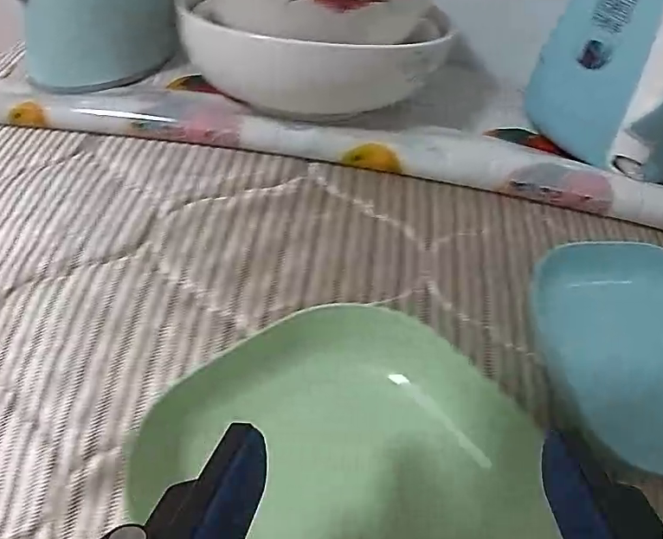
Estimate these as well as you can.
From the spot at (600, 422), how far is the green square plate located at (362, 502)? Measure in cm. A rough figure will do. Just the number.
13
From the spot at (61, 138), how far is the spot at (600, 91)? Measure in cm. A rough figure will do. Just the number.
38
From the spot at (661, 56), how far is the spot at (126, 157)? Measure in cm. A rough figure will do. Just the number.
36
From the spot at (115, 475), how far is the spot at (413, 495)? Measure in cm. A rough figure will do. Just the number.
12
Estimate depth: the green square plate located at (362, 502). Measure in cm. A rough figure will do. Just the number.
19
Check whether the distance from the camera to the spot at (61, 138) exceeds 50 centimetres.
No.
